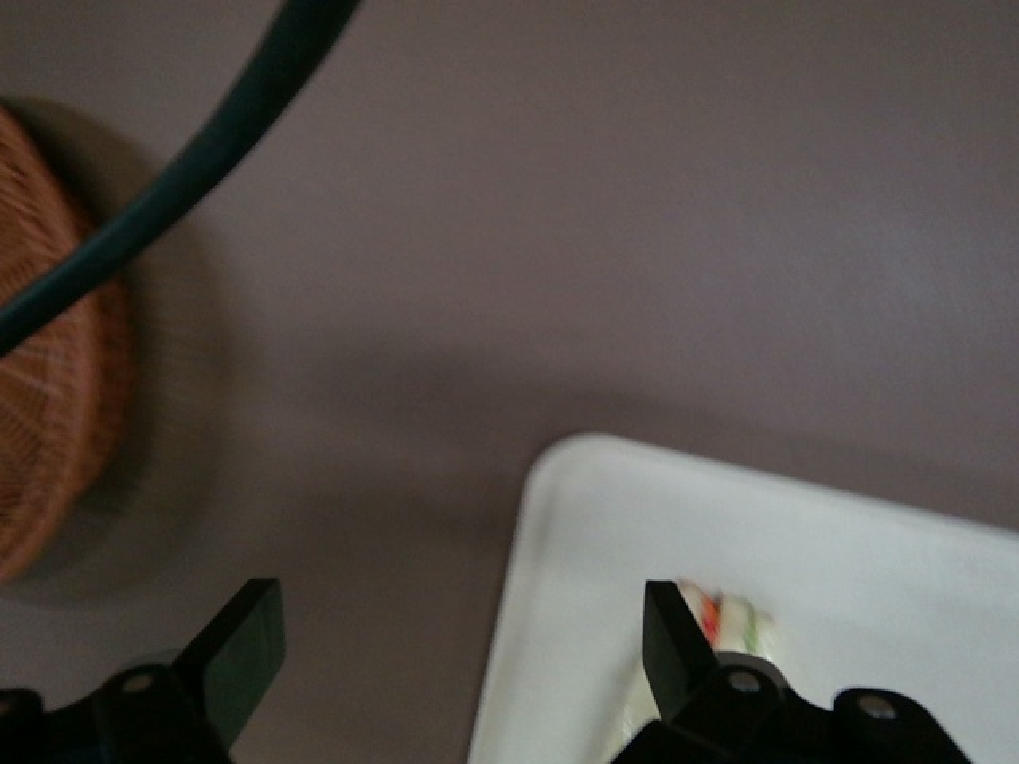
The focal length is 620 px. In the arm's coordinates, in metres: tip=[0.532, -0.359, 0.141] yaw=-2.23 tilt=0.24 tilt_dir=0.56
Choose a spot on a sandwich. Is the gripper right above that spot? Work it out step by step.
Sandwich: at (736, 621)
Going straight down, the gripper lands at: (549, 478)
Error right in the picture ≈ 0.085 m
Error up in the picture ≈ -0.064 m
Picture right, in the arm's axes = (cos(yaw), sin(yaw)) = (cos(-2.23), sin(-2.23)) = (-0.612, -0.790)
Picture up, in the arm's axes = (-sin(yaw), cos(yaw)) = (0.790, -0.612)
Move = error right × picture right + error up × picture up = 0.085 × (-0.612, -0.790) + (-0.064) × (0.790, -0.612) = (-0.103, -0.028) m
Goal = tip + move = (0.532, -0.359) + (-0.103, -0.028) = (0.429, -0.387) m
Distance to move = √((-0.103)² + (-0.028)²) = 0.107 m
Lined up (within 0.02 m)? 0.107 ≥ 0.02, so no
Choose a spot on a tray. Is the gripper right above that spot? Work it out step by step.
Tray: at (828, 549)
Going straight down, the gripper lands at: (549, 478)
Error right in the picture ≈ 0.123 m
Error up in the picture ≈ -0.028 m
Picture right, in the arm's axes = (cos(yaw), sin(yaw)) = (cos(-2.23), sin(-2.23)) = (-0.612, -0.790)
Picture up, in the arm's axes = (-sin(yaw), cos(yaw)) = (0.790, -0.612)
Move = error right × picture right + error up × picture up = 0.123 × (-0.612, -0.790) + (-0.028) × (0.790, -0.612) = (-0.097, -0.080) m
Goal = tip + move = (0.532, -0.359) + (-0.097, -0.080) = (0.435, -0.439) m
Distance to move = √((-0.097)² + (-0.080)²) = 0.126 m
Lined up (within 0.02 m)? 0.126 ≥ 0.02, so no
